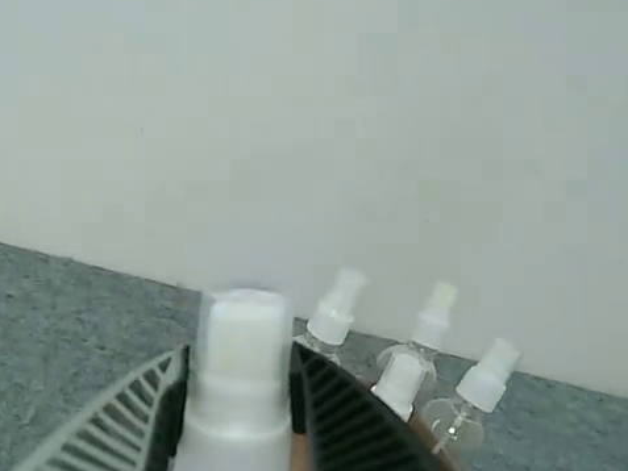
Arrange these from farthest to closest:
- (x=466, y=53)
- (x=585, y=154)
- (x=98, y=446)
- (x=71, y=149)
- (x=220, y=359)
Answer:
(x=585, y=154), (x=466, y=53), (x=71, y=149), (x=220, y=359), (x=98, y=446)

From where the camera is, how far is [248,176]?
1.603ft

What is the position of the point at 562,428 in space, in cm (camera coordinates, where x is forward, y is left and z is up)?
(59.2, -24.2, -18.8)

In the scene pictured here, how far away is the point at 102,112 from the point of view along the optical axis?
0.44 meters

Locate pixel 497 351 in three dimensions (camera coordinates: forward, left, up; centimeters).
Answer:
(34.4, -10.4, -6.7)

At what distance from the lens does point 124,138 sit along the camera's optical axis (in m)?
0.45

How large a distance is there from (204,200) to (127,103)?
0.10m

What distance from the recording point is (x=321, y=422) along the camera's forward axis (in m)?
0.10

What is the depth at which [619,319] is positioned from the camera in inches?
26.64

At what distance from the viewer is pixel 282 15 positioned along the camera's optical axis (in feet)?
1.44

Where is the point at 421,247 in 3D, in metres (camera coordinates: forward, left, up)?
(0.567, -0.101, -0.012)

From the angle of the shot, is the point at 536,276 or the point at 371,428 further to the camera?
the point at 536,276

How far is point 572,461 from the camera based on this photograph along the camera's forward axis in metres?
0.55

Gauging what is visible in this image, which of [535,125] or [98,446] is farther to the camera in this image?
[535,125]

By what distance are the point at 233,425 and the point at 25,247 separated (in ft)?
1.36

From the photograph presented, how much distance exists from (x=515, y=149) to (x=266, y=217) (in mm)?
227

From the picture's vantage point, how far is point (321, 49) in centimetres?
45.8

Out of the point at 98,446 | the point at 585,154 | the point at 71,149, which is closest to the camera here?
the point at 98,446

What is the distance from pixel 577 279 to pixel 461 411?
34.5 centimetres

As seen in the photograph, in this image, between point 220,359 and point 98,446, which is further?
point 220,359

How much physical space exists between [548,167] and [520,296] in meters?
0.14

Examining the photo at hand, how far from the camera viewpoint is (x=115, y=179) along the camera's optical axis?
1.511 ft

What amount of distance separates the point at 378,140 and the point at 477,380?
0.765 feet
